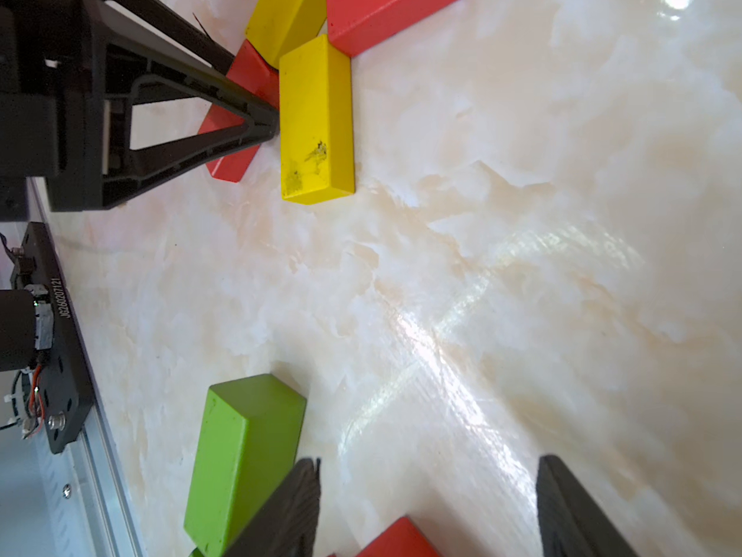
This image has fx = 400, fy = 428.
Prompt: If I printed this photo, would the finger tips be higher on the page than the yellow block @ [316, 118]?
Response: No.

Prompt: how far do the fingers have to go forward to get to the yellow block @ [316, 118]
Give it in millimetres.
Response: Around 105 mm to go.

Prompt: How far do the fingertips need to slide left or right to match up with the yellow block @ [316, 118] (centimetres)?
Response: Estimate: 4.5 cm to the left.

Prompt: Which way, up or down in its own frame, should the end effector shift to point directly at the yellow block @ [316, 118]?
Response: It's up in the gripper's frame.

